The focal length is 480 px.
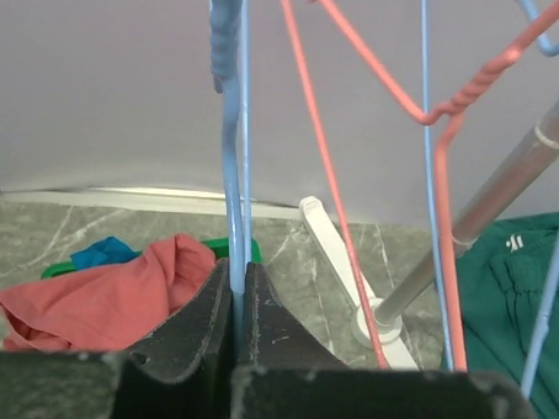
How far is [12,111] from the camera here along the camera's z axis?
0.529 metres

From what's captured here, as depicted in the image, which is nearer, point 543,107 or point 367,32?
point 367,32

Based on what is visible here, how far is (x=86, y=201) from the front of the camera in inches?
25.52

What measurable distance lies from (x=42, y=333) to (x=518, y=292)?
0.540 metres

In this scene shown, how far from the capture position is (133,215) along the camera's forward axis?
64.6 cm

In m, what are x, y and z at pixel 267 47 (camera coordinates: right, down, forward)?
(-0.011, -0.153, 0.456)

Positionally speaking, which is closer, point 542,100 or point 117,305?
point 117,305

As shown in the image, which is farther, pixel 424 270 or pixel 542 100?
pixel 542 100

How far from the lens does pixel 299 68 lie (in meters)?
0.476

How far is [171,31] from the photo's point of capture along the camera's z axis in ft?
1.458

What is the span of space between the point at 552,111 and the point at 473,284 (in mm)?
410

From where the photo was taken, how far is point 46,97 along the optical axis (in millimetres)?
514

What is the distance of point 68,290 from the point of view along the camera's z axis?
45.6cm

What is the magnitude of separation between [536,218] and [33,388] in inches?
28.92

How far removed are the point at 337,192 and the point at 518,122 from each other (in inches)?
8.93

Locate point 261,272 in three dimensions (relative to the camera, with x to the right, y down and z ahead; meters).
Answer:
(-0.005, 0.017, 0.132)

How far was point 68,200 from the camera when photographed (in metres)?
0.647
